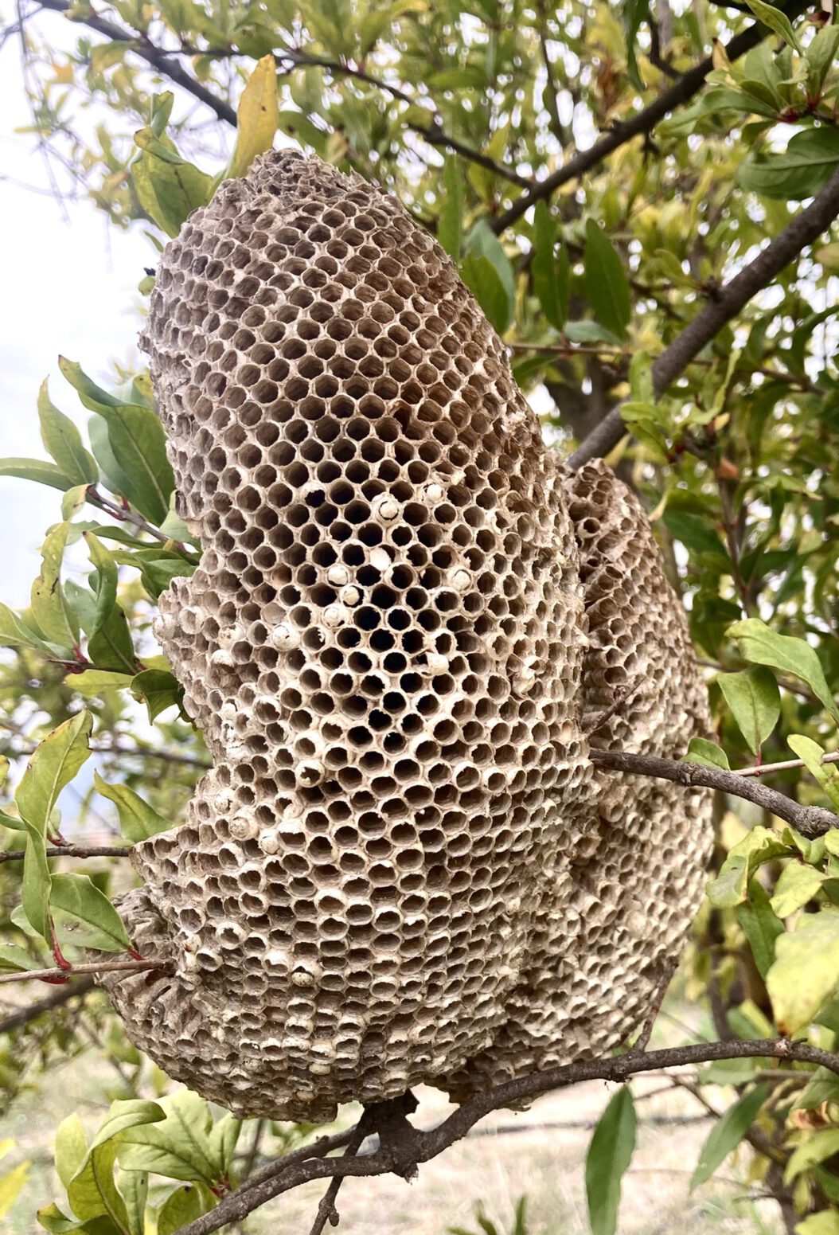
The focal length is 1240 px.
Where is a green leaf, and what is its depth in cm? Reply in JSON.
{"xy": [131, 445], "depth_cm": 26.3}
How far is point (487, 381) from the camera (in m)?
0.230
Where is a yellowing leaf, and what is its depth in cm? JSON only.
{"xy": [255, 116], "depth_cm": 23.6}
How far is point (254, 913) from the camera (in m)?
0.216
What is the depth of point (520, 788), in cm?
22.3
